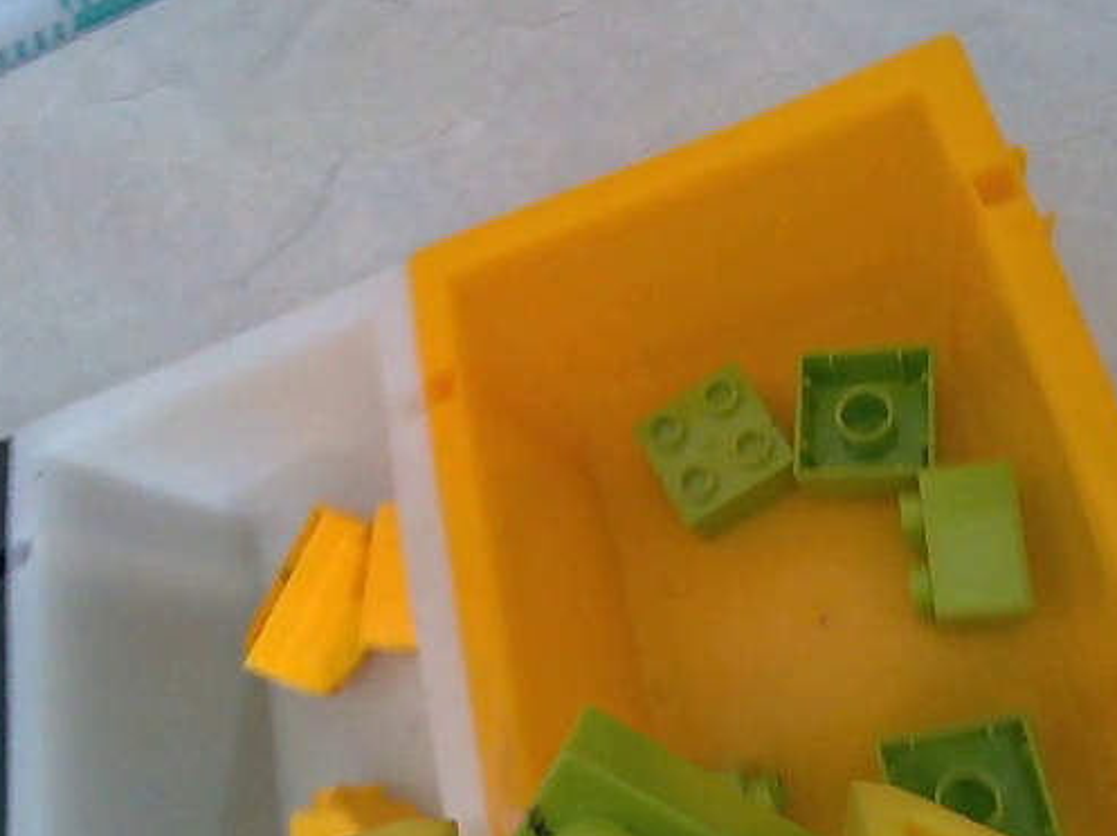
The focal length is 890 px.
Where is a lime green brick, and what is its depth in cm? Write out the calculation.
Location: (958, 515)
Opposite edges: (954, 466), (975, 619)
Apparent size = √((975 − 954)² + (619 − 466)²) = 154 px
Actual size ≈ 3.3 cm
Depth = focal length × actual size ÷ apparent size = 890 × 3.3 ÷ 154 = 19.1 cm
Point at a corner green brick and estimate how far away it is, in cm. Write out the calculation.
Location: (718, 455)
Opposite edges: (683, 396), (754, 511)
Apparent size = √((754 − 683)² + (511 − 396)²) = 135 px
Actual size ≈ 3.4 cm
Depth = focal length × actual size ÷ apparent size = 890 × 3.4 ÷ 135 = 22.4 cm
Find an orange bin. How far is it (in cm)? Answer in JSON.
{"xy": [859, 219], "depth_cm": 18.5}
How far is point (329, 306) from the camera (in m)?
0.20
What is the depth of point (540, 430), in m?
0.21
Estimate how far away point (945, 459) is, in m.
0.21
